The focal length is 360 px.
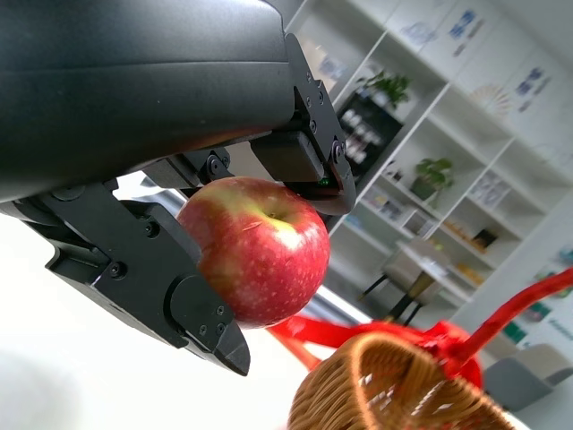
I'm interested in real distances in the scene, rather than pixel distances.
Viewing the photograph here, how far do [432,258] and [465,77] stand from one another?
1735mm

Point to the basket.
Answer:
(394,390)

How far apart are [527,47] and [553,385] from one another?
9.375 ft

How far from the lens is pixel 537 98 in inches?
131.00

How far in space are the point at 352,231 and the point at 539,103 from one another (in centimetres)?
217.5

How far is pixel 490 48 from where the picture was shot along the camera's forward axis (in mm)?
3247

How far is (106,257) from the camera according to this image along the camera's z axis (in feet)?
0.271

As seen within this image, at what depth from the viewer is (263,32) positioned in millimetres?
88

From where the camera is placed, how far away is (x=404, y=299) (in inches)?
128.17

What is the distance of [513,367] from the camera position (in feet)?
7.964

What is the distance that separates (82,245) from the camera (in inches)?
3.15

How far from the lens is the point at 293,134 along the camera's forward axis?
13.1 cm

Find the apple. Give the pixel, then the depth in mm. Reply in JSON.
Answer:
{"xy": [254, 246], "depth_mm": 137}

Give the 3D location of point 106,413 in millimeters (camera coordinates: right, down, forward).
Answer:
(-96, 103, 181)

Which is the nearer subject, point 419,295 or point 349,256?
point 419,295

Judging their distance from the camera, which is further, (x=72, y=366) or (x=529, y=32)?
(x=529, y=32)

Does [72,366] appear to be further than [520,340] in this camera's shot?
No

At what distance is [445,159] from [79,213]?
423.8 cm

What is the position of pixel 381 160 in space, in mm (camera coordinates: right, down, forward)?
(949, -569, 3718)
